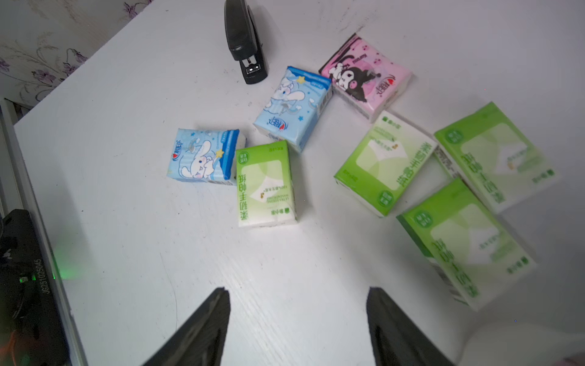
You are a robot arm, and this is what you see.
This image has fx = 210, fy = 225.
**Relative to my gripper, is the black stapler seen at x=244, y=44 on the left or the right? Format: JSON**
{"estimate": "left"}

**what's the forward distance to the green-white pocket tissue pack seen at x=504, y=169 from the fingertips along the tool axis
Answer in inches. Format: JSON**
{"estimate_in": 3.1}

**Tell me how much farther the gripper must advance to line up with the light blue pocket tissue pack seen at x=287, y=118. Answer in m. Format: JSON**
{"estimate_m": 0.142}

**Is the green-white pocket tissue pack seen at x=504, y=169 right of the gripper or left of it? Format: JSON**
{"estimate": "right"}

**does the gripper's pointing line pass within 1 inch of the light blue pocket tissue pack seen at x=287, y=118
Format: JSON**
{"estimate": false}

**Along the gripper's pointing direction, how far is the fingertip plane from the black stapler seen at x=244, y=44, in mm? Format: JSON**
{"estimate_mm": 191}

